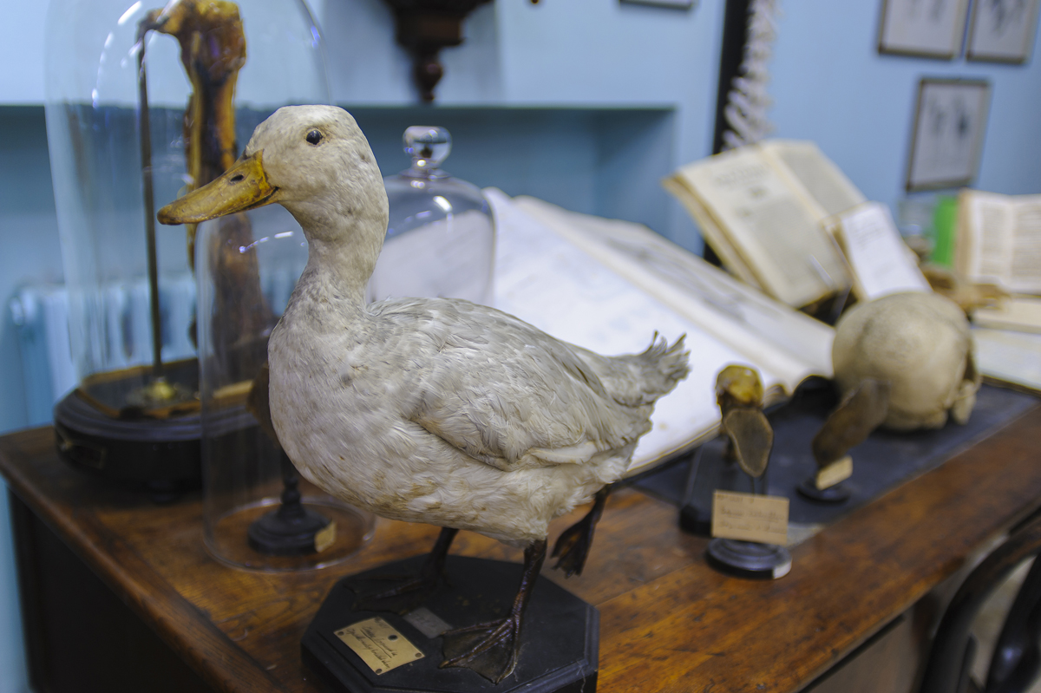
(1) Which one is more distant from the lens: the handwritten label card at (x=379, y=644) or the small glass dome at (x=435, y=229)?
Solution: the small glass dome
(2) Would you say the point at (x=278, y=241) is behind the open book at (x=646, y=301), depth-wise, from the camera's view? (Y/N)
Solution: N
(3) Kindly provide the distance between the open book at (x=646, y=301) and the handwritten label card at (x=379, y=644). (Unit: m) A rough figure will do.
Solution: approximately 0.60 meters
